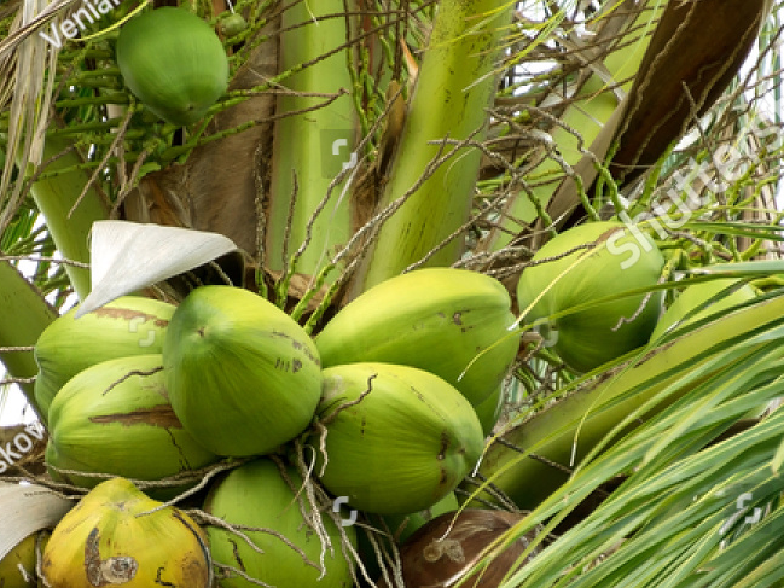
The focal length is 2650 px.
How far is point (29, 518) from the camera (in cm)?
329.1
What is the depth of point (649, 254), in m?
3.314
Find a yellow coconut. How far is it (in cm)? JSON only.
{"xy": [127, 578], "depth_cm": 311.5}
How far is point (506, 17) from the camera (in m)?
3.467
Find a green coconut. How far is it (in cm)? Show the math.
Pixel: (431, 331)
Edges: (331, 320), (520, 342)
Size in the image = √((520 - 331)² + (342 - 320)²) = 190 px
Real size ≈ 23.4 cm
Distance = focal length · real size / size in the image = 2650 · 23.4 / 190 = 326.4 cm
